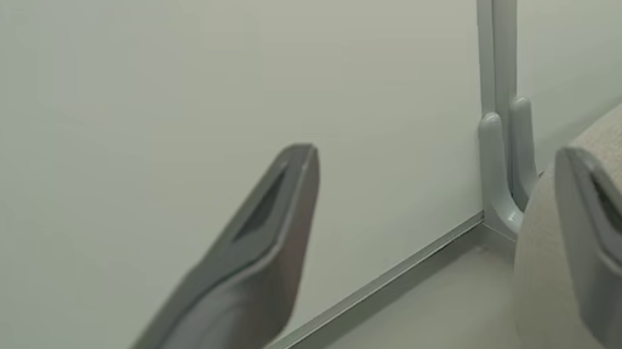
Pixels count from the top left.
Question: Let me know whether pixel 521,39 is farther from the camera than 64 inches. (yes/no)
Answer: no

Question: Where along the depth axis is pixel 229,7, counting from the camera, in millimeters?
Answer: 566 millimeters

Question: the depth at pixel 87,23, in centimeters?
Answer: 51.0 centimeters

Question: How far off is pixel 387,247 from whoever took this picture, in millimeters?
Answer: 805 millimeters

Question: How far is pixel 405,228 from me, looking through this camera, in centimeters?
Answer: 80.9 centimeters

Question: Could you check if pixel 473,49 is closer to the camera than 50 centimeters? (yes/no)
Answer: no

